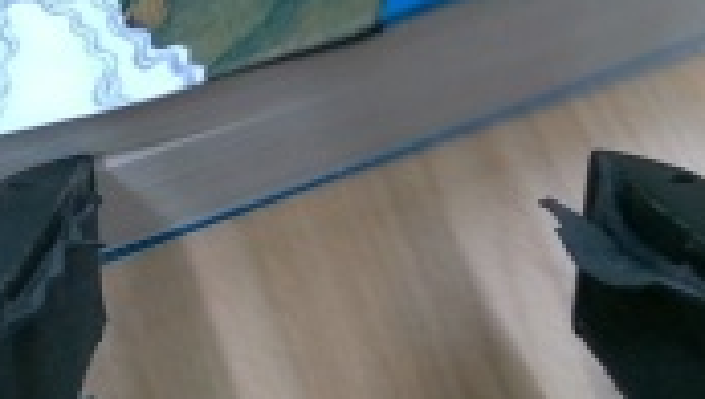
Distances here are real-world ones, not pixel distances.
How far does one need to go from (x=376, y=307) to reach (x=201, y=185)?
28 millimetres

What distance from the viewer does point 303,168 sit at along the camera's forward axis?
0.118 m

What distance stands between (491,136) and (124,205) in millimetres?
54

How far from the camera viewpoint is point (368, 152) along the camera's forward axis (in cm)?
12.2

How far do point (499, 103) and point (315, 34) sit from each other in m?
0.039

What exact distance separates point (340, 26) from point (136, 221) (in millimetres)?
38

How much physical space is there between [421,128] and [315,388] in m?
0.037

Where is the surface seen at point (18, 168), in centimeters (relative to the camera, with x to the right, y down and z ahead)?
(-3.2, -0.3, 8.2)

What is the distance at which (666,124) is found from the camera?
13.2 cm

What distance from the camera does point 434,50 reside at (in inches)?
4.15

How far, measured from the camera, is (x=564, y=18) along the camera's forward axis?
0.370ft

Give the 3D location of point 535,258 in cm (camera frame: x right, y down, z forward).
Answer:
(2.4, 0.8, 12.3)

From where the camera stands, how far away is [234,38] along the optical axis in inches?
3.67

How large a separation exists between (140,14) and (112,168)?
0.017 m

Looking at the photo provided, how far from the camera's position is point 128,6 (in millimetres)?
94

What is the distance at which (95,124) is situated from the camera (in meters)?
0.085

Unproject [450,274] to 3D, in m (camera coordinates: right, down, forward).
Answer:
(0.013, 0.010, 0.121)

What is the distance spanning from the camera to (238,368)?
11.4 centimetres
